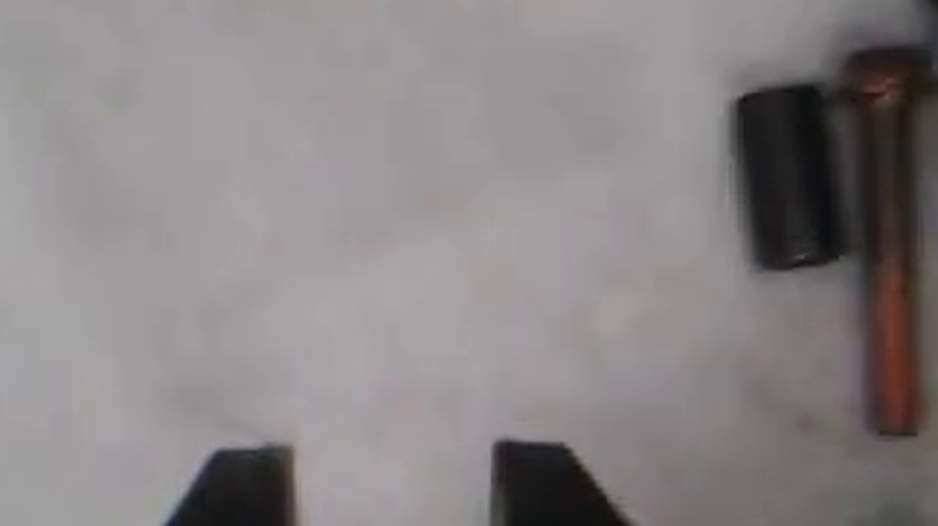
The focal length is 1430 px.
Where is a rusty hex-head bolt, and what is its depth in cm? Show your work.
Position in the image: (887, 85)
Opposite edges: (890, 47), (890, 434)
Size in pixels = 434 - 47 = 387 px
True size ≈ 7.6 cm
Distance = focal length × true size / size in pixels = 1430 × 7.6 / 387 = 28.1 cm
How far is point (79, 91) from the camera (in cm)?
27.6
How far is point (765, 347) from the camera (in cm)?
28.3
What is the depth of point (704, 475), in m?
0.276
